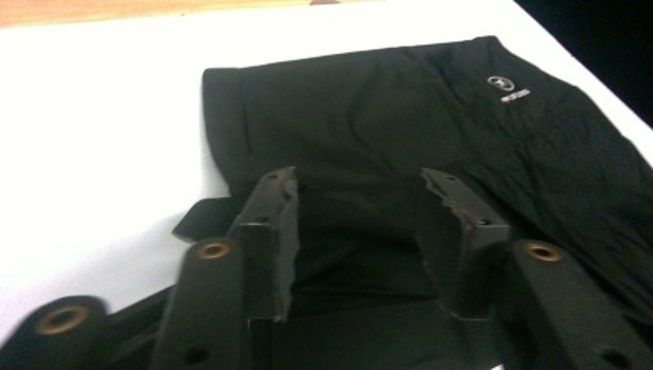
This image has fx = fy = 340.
true distance pixel (x=622, y=113) to pixel (x=589, y=216) (cm) = 18.1
larger camera distance pixel (x=338, y=145) or pixel (x=622, y=113) = pixel (x=622, y=113)
depth reading for pixel (x=589, y=216) (cm) = 25.3
sensor-to-pixel (x=156, y=198) distance (cm) = 17.6
